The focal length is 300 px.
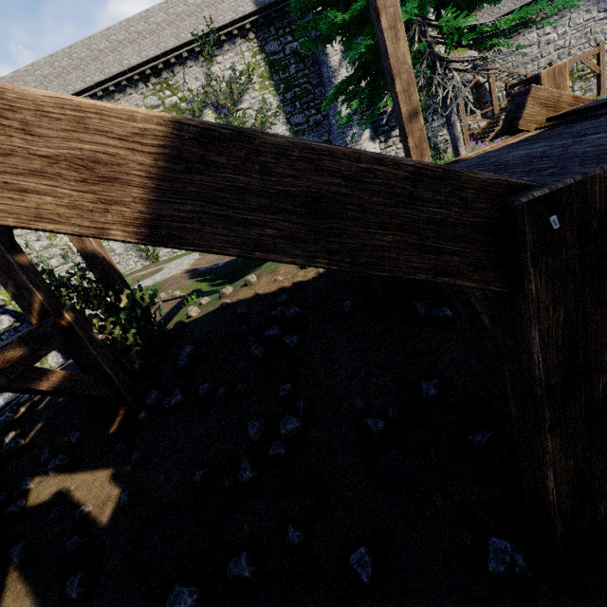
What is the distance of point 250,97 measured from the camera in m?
23.7

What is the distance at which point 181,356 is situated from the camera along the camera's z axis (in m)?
5.63

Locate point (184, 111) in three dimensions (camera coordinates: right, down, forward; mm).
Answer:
(-9278, -14970, 23656)

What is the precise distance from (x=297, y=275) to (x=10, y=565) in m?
5.78

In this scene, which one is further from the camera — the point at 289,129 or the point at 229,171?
the point at 289,129

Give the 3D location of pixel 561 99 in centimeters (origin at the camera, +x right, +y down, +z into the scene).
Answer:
(336, -267, 396)

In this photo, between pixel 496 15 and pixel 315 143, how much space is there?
32.1 metres

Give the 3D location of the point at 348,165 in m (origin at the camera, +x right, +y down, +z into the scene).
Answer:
(0.19, -0.57, 1.26)

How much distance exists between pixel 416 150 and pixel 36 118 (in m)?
5.50

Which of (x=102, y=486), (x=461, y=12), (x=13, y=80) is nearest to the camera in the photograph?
(x=102, y=486)

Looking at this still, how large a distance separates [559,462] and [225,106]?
28.4 m

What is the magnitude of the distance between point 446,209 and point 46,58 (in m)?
32.3

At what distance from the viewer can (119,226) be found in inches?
49.9

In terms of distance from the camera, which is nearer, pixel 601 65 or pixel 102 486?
pixel 102 486

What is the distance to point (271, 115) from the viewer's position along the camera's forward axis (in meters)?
24.0

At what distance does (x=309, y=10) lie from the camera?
726cm

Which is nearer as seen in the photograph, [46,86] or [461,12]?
[461,12]

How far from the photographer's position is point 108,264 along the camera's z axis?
18.4 feet

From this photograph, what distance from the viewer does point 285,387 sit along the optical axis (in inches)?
172

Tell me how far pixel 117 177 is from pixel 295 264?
0.79 m

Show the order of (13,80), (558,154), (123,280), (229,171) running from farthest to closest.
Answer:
(13,80)
(123,280)
(558,154)
(229,171)

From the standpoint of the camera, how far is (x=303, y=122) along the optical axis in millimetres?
24578

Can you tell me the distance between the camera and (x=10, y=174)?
3.84ft
